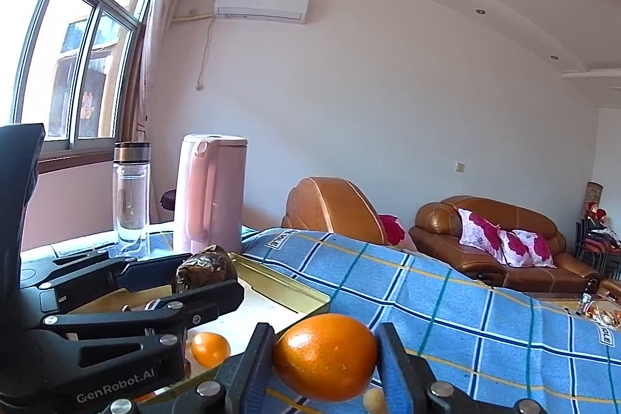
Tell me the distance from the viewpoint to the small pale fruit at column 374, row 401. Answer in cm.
Maybe 24.9 cm.
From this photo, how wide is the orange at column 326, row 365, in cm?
About 3.7 cm across.
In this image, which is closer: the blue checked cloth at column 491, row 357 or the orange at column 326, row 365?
the orange
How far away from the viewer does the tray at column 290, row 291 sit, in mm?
Estimated at 405 mm.
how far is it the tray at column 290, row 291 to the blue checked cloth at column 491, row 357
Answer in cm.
~29.2 cm
